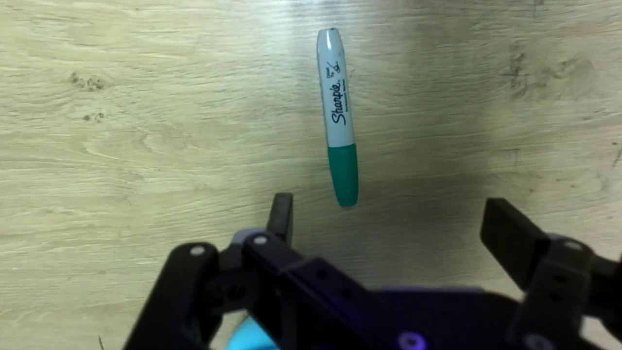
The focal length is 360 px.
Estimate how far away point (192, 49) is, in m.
0.27
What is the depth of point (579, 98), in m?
0.28
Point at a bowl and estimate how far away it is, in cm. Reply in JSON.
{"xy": [251, 336], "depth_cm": 32.3}
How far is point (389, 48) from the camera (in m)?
0.27
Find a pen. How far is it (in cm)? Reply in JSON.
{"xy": [338, 117], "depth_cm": 27.5}
